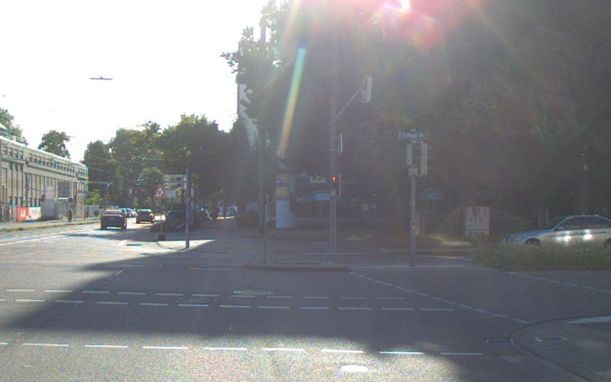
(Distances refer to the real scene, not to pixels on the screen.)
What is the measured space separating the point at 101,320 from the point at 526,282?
10.7m

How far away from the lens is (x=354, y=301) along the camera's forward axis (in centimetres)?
1741

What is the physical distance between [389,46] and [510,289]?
94.8 feet

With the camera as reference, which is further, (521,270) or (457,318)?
(521,270)

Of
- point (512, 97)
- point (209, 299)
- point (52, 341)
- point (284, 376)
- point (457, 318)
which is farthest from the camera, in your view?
point (512, 97)

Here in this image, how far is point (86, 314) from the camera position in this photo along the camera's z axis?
14306 millimetres

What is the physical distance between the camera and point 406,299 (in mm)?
17733

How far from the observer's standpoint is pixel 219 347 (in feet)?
36.7

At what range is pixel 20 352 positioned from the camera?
10.4m

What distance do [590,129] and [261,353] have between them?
117 feet

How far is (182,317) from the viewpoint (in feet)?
47.2

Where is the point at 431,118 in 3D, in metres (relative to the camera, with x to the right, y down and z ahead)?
(5.59, -3.06, 43.19)

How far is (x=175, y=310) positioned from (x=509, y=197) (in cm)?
6512

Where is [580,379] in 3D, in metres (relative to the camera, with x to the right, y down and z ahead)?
(2.74, 1.80, 9.75)

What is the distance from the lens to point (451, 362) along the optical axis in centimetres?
1065

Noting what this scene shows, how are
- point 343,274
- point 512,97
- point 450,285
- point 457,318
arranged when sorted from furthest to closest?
point 512,97 → point 343,274 → point 450,285 → point 457,318

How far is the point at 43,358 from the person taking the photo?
10.0m

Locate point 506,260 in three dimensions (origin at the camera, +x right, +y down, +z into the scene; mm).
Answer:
(5153, 1699, 24983)

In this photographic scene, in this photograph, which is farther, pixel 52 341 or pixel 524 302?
pixel 524 302

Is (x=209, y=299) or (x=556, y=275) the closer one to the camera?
(x=209, y=299)

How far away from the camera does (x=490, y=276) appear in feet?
74.7

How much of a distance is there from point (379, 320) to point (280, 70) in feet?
130

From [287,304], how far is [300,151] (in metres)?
29.5
